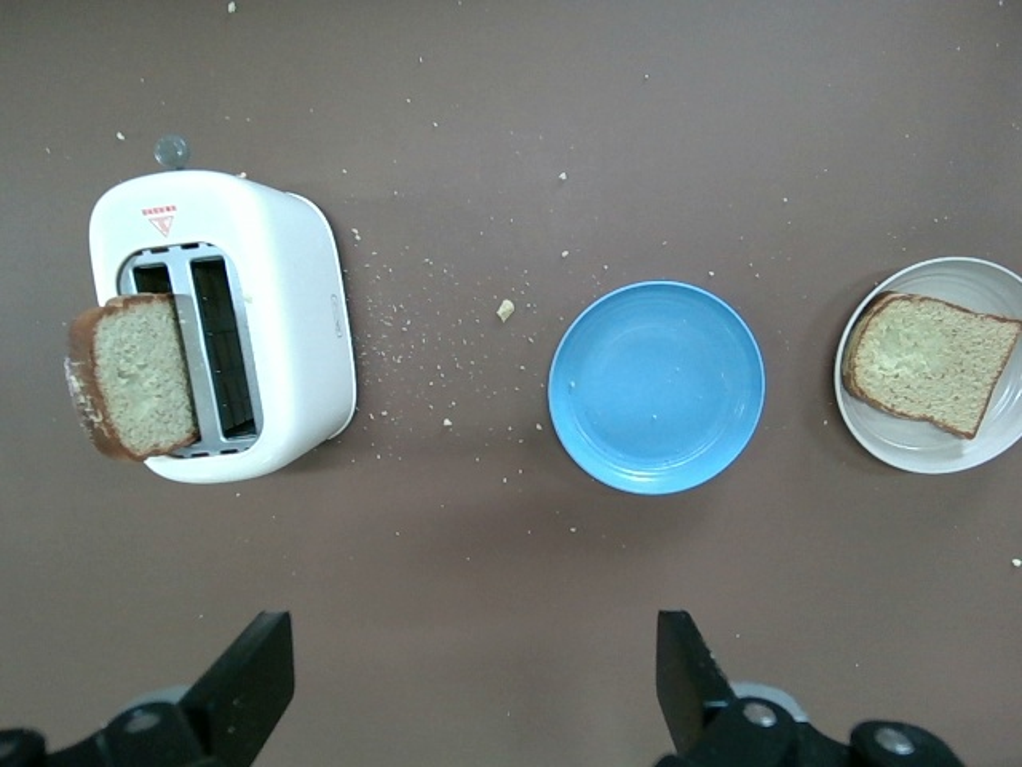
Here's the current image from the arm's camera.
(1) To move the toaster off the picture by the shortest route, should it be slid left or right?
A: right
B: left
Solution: B: left
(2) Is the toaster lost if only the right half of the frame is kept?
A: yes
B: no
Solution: A: yes
